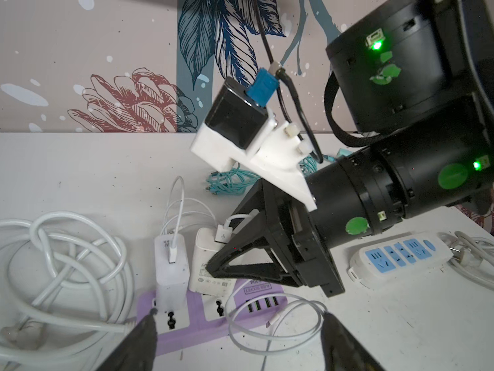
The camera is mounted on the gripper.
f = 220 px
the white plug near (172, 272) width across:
2.8 cm
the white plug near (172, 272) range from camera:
19.8 cm
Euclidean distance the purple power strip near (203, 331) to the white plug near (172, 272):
6.8 cm
